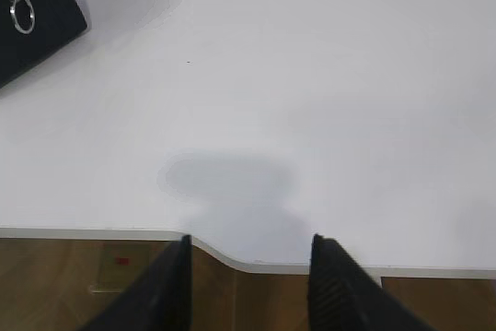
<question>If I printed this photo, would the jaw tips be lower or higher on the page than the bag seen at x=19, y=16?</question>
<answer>lower</answer>
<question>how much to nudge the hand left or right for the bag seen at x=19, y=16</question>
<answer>left by 0.182 meters</answer>
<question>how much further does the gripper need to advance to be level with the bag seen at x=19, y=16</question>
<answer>about 0.297 meters</answer>
